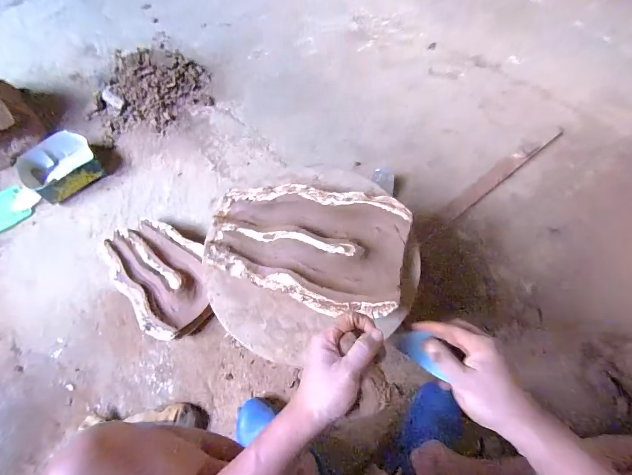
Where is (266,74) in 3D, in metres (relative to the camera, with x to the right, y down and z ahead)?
(-0.196, -0.641, 1.292)

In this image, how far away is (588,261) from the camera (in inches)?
36.83

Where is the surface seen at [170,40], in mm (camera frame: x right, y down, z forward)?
(-570, -766, 1281)

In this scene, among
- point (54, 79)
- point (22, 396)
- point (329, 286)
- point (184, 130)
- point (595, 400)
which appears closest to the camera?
point (329, 286)

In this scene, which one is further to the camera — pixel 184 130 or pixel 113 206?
pixel 184 130

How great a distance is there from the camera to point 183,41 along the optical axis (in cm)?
127.1

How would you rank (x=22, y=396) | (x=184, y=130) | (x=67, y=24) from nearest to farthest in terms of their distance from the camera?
(x=22, y=396) < (x=184, y=130) < (x=67, y=24)

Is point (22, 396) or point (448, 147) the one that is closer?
point (22, 396)

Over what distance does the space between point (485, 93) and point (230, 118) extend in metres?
0.995

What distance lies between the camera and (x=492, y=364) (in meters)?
0.343

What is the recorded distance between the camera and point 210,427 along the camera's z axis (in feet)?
2.361

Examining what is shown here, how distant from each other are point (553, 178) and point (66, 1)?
214.2cm

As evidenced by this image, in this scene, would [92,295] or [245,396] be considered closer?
[245,396]

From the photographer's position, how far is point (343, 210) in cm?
58.7

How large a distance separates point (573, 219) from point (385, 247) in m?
0.748

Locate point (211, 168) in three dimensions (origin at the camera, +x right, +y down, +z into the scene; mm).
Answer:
(-338, -220, 1044)

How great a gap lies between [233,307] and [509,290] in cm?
71.8

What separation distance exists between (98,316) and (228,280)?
0.504 m

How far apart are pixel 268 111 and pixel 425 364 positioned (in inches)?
41.21

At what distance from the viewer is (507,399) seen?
1.070 feet

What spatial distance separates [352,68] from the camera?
1.298 m

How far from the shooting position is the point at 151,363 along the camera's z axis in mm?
772

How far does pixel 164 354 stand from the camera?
30.90 inches
